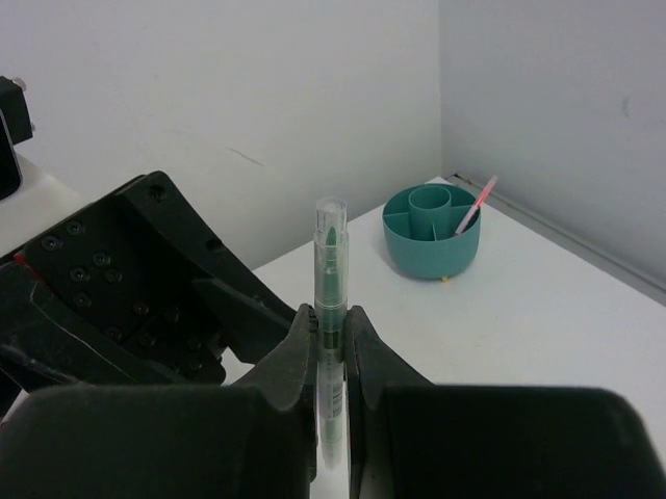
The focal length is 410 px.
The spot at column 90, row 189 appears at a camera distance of 24.6 inches.
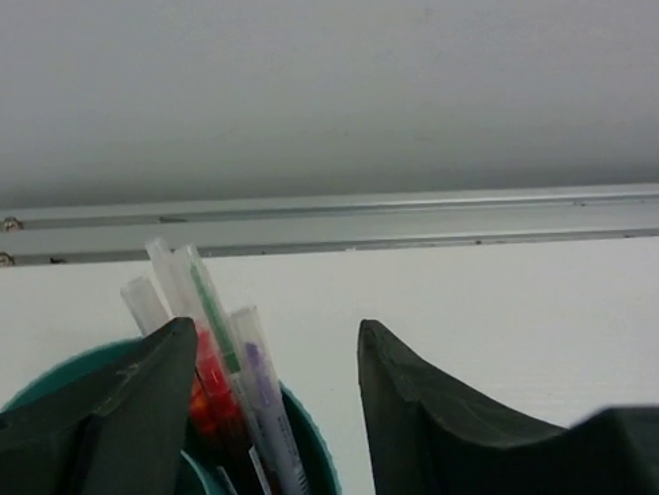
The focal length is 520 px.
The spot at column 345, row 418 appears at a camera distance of 11.5 inches.
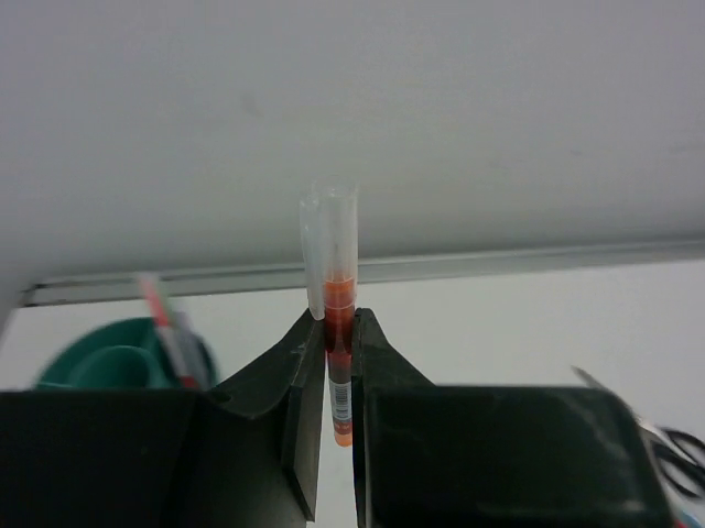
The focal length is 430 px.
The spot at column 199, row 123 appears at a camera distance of 17.3 inches.
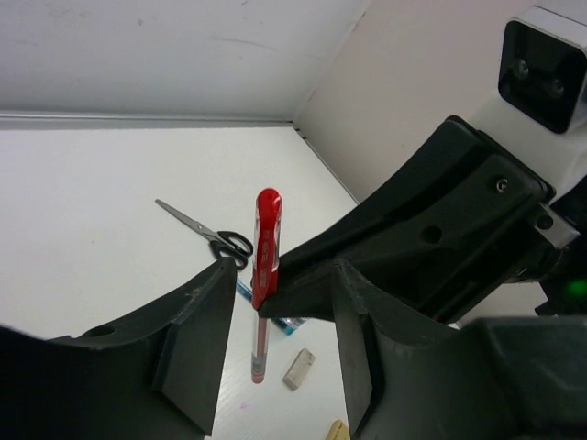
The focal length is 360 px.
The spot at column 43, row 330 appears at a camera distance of 13.0 inches.
